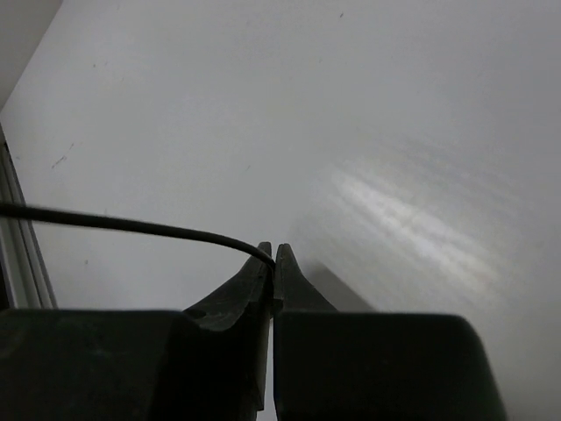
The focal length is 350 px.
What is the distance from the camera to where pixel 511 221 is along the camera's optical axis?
0.398ft

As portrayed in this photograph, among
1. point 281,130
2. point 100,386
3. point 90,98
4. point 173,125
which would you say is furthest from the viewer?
point 90,98

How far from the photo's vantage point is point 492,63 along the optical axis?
140 millimetres

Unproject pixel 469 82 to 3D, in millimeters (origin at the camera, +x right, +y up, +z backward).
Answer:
(76, 53, -143)

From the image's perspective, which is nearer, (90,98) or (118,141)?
(118,141)

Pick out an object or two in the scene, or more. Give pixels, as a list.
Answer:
- thin black cable [132, 225]

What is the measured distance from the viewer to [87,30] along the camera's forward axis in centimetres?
40.2

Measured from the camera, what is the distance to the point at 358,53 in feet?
0.586

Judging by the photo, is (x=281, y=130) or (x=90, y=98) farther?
(x=90, y=98)

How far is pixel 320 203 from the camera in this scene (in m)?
0.166

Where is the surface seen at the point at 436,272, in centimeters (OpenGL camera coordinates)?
(5.7, -2.4, -13.0)

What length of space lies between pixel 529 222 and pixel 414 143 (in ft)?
0.176

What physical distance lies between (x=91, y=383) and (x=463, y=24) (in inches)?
7.18

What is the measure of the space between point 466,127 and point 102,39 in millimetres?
390

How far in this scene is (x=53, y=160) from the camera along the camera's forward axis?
356 mm

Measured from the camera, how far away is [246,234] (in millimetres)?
186

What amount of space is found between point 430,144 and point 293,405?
138mm

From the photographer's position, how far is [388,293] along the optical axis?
138mm
